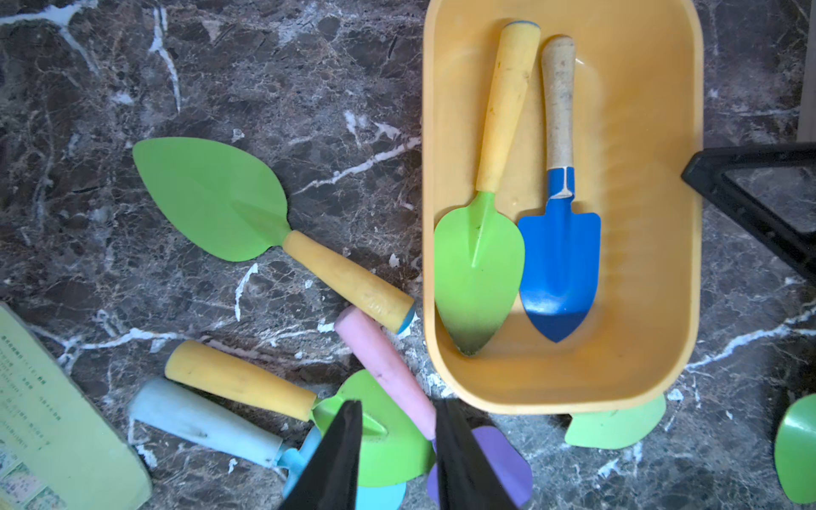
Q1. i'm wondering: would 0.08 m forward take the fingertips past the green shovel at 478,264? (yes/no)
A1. no

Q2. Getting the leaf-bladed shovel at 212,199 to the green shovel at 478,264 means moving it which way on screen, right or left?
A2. right

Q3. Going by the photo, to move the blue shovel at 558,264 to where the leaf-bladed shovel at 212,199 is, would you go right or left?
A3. left

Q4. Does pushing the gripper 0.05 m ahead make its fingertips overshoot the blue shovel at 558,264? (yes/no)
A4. no

